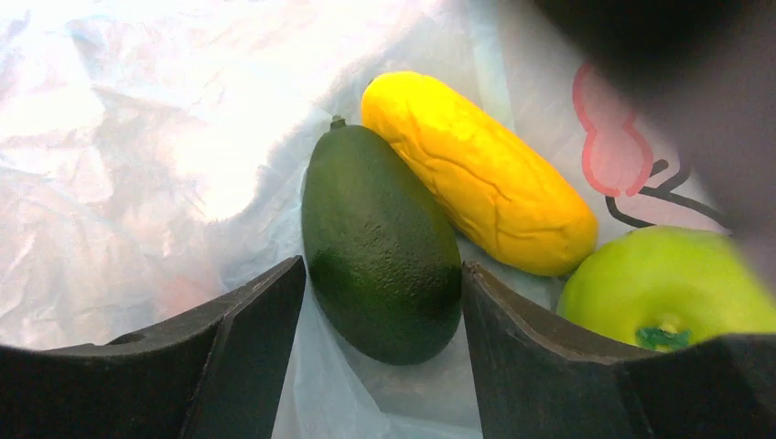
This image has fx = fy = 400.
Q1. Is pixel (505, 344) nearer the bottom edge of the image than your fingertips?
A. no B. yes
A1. B

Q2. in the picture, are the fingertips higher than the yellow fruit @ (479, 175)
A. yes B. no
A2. B

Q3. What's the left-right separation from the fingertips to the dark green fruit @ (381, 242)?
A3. Right 0.1 centimeters.

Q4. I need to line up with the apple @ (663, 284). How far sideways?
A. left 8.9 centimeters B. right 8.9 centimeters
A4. B

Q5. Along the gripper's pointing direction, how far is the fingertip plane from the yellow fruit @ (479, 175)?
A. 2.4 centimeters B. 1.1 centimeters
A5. A

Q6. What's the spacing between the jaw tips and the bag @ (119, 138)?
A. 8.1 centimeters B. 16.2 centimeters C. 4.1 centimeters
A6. B

